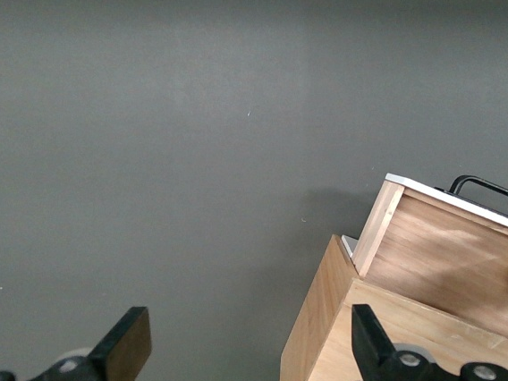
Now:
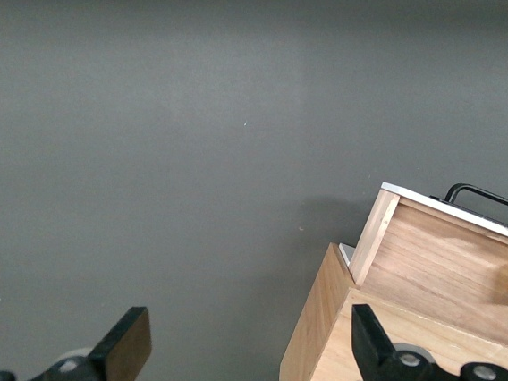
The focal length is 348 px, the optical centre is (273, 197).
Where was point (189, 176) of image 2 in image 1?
[191, 166]
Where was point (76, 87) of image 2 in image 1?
[78, 75]
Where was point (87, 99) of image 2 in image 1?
[89, 88]
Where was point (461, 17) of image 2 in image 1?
[468, 7]
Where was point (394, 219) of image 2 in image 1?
[398, 211]
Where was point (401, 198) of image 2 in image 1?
[405, 189]
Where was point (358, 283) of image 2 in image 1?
[361, 274]
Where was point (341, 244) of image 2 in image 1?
[343, 236]
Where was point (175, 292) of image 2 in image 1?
[177, 283]
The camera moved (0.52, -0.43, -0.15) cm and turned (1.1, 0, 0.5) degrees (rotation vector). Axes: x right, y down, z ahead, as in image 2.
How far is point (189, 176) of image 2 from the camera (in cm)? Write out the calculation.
Match in image 1: (191, 166)
Lens distortion: small
Corrected for the turn = (191, 166) rotated by (-1.1, 0, -0.5) degrees = (191, 173)
Disparity in y = 173 - 176 = -3 px, too small to triangulate
Depth ~ 60.7 cm
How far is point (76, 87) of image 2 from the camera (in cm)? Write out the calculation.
Match in image 1: (78, 75)
Lens distortion: small
Corrected for the turn = (78, 75) rotated by (-1.1, 0, -0.5) degrees = (78, 84)
Disparity in y = 84 - 87 = -3 px, too small to triangulate
Depth ~ 59.5 cm
